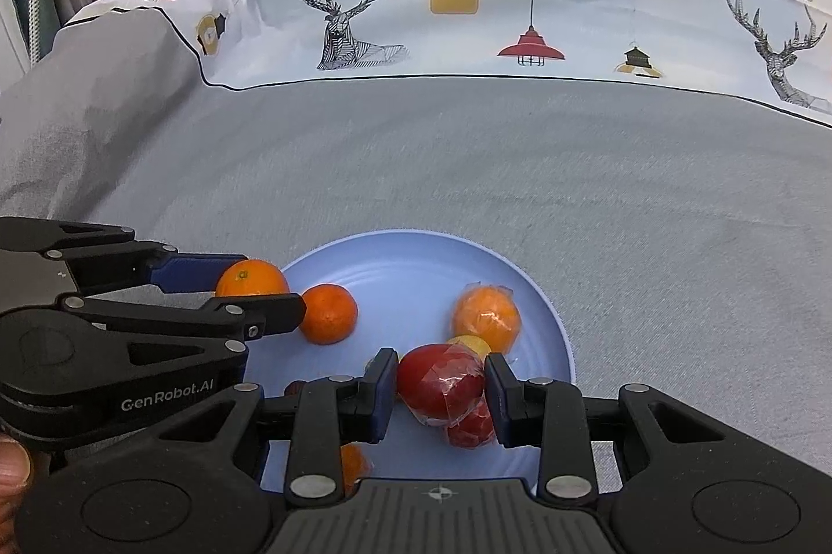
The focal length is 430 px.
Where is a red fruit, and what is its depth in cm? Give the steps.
Location: (440, 379)
Edges: (440, 343), (440, 425)
Span in the image = 425 - 343 = 82 px
Real span ≈ 2.8 cm
Distance = focal length × real span / span in the image = 430 × 2.8 / 82 = 14.7 cm
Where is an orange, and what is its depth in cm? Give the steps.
Location: (331, 316)
Edges: (326, 344), (332, 285)
Span in the image = √((332 - 326)² + (344 - 285)²) = 59 px
Real span ≈ 3.6 cm
Distance = focal length × real span / span in the image = 430 × 3.6 / 59 = 26.2 cm
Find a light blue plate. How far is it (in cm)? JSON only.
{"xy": [405, 277], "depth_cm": 28.1}
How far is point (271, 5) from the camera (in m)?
0.540
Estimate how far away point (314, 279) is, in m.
0.275
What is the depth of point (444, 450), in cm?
20.9
